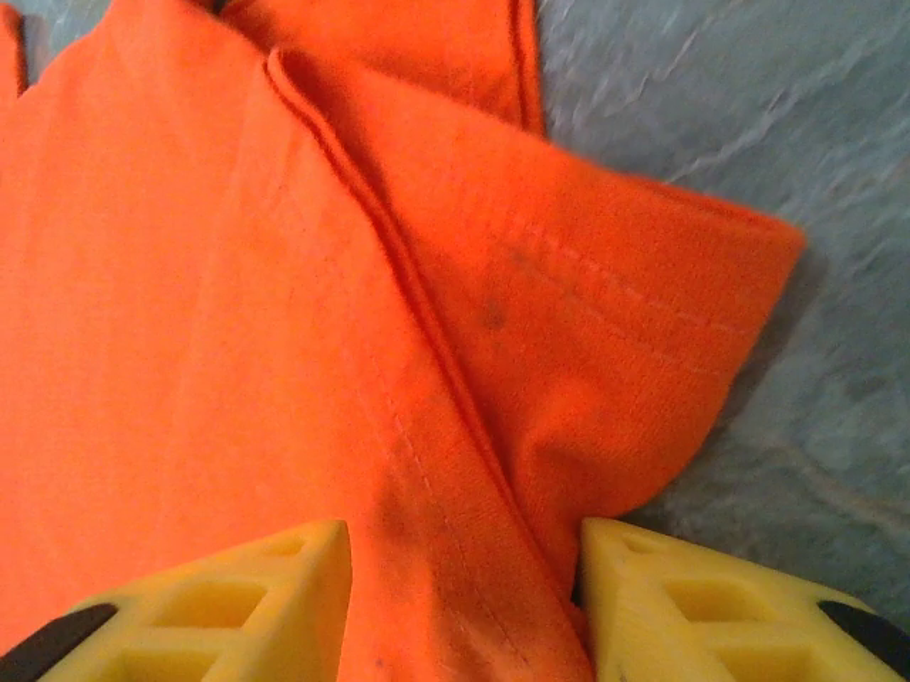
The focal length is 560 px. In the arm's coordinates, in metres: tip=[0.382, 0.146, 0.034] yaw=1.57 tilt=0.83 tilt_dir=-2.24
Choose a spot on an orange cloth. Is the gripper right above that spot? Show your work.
Orange cloth: pixel (307, 290)
Going straight down, the gripper lands at: (472, 541)
Error right in the image ≈ -0.042 m
Error up in the image ≈ 0.046 m
Image right, in the arm's axes = (cos(yaw), sin(yaw)) = (cos(1.57), sin(1.57)) = (0.001, 1.000)
Image up, in the arm's axes = (-sin(yaw), cos(yaw)) = (-1.000, 0.001)
Move = error right × image right + error up × image up = -0.042 × (0.001, 1.000) + 0.046 × (-1.000, 0.001) = (-0.046, -0.042) m
Target = tip + move = (0.382, 0.146) + (-0.046, -0.042) = (0.336, 0.104) m
Distance to move = √((-0.046)² + (-0.042)²) = 0.062 m
Lined up (within 0.02 m)? 0.062 ≥ 0.02, so no
